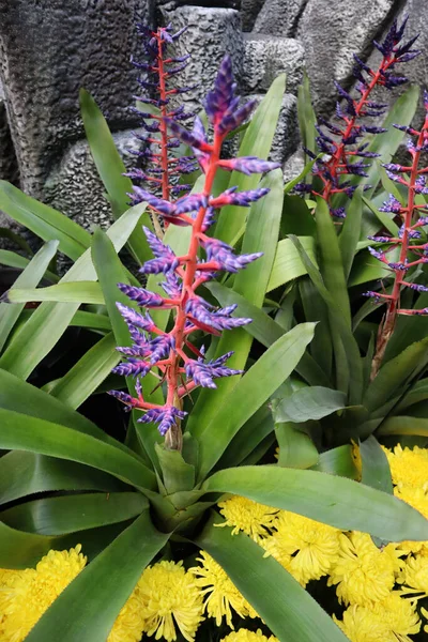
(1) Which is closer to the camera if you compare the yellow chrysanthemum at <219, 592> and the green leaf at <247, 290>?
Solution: The yellow chrysanthemum, it seems.
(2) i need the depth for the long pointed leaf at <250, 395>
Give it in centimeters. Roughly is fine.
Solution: Maybe 86 centimeters.
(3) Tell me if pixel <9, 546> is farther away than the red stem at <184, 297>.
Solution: yes
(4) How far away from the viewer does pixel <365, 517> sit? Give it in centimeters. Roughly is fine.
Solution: I'd estimate 71 centimeters.
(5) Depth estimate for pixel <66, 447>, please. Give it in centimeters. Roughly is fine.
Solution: Looks like 79 centimeters.
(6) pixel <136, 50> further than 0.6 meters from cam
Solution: yes
